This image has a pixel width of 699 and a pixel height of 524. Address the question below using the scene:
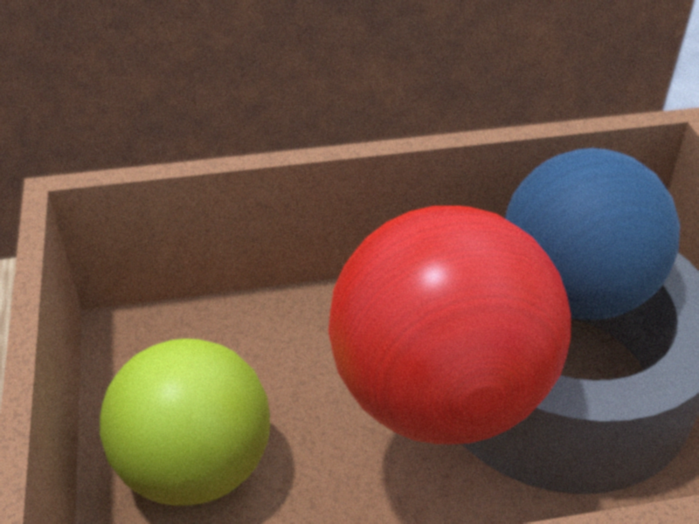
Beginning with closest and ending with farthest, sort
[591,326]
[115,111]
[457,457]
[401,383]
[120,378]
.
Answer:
[401,383], [120,378], [457,457], [591,326], [115,111]

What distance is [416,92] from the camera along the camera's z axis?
876 mm

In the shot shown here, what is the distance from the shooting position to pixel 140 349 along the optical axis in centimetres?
41.9

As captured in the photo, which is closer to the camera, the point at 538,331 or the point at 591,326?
the point at 538,331

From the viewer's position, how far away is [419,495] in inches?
14.42

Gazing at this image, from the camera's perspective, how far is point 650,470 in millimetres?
367

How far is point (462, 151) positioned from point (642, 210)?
0.317 ft

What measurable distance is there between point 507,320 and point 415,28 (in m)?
0.592

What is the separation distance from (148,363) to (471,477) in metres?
0.135

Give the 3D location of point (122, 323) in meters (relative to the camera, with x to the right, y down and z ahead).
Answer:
(-0.104, 0.028, 0.430)

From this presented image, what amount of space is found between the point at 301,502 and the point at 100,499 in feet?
0.256

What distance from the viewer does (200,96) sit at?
2.715ft

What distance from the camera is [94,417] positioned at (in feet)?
1.286

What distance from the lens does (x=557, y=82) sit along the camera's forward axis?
0.905 meters

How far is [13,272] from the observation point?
1.513 ft

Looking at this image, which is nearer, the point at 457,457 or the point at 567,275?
the point at 567,275

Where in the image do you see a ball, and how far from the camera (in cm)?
(600, 228), 33.5 cm

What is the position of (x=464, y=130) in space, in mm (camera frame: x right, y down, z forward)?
(113, -129, 921)
